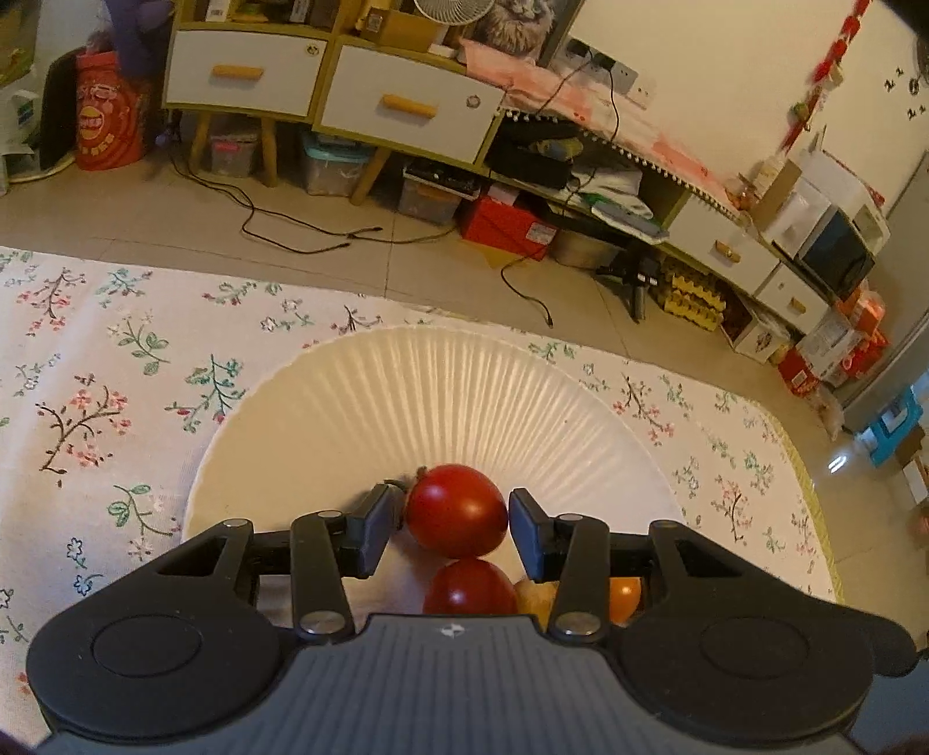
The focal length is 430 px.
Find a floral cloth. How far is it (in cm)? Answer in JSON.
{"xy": [123, 368], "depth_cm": 16.9}
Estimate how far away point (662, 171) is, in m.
0.89
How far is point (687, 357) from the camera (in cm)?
111.8
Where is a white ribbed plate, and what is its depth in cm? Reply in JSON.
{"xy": [369, 407], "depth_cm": 17.7}
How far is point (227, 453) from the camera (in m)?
0.13
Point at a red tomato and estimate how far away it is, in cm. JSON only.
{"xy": [456, 512], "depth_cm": 14.3}
